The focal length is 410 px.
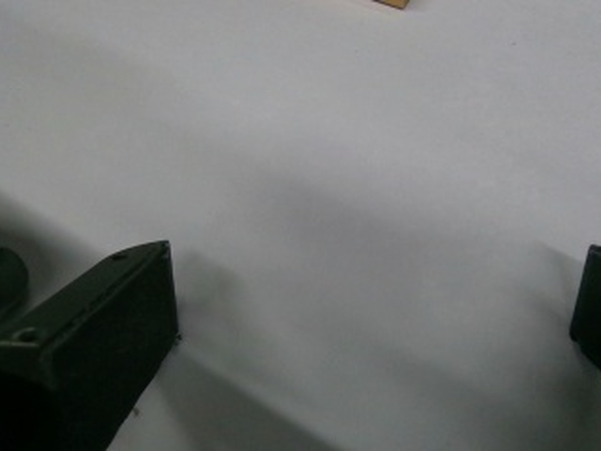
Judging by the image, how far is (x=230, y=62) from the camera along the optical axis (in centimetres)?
14.0

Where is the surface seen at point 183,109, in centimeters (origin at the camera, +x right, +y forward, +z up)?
(-3.7, 13.2, 3.6)

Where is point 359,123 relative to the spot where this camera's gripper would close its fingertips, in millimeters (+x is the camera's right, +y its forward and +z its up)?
(1, 14, 38)

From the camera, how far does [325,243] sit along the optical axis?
0.108 metres

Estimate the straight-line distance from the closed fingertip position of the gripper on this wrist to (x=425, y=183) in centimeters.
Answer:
2.6

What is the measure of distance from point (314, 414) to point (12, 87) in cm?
14.0

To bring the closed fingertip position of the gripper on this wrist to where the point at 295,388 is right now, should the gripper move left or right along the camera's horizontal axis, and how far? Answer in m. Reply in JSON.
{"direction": "left", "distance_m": 0.019}

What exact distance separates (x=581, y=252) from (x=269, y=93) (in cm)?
10.3

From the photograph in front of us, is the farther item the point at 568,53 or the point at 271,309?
the point at 568,53

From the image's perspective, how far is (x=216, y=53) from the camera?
0.468 ft

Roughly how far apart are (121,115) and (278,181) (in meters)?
0.057

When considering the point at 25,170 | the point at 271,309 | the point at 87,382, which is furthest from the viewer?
the point at 25,170

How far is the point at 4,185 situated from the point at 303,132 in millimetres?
87

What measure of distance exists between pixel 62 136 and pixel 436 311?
0.121 metres

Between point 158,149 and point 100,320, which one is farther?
point 158,149

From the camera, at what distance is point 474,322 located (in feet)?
0.319

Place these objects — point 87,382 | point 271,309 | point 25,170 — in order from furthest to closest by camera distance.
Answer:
1. point 25,170
2. point 271,309
3. point 87,382

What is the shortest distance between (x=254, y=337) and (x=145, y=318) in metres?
0.031

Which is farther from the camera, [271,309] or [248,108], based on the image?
[248,108]

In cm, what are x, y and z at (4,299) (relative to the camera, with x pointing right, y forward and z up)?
(-7.2, 10.4, -1.8)

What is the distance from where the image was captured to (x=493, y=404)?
90 millimetres

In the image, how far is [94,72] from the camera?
0.142 m

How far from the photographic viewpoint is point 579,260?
102 mm

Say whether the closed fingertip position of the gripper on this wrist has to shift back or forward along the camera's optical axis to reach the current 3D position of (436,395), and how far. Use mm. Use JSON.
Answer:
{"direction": "back", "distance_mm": 20}

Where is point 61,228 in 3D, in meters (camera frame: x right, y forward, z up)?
(-0.065, 0.116, -0.001)

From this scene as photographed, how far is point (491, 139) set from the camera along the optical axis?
119mm

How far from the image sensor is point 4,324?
0.106m
